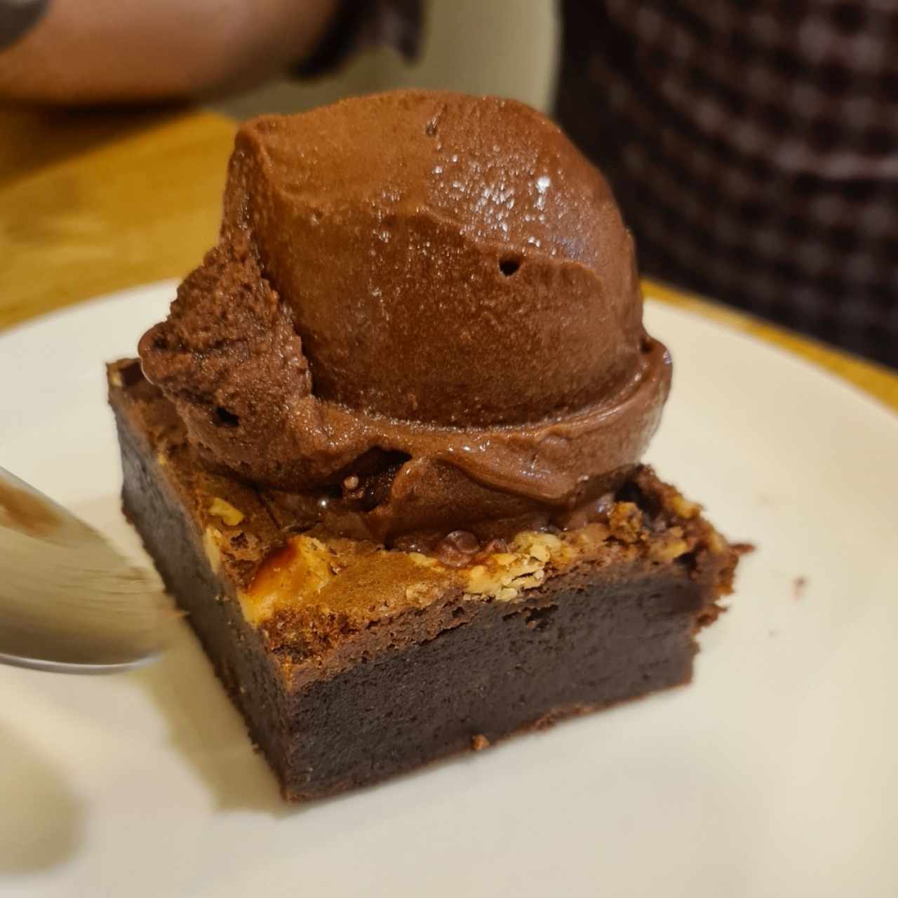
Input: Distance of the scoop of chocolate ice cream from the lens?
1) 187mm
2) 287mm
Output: 1
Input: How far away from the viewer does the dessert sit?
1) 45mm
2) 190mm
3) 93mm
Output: 2
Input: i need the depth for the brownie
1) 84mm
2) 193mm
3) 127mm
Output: 2
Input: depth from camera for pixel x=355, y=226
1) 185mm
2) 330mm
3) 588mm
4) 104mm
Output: 1
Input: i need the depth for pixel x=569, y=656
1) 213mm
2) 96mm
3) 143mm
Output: 1
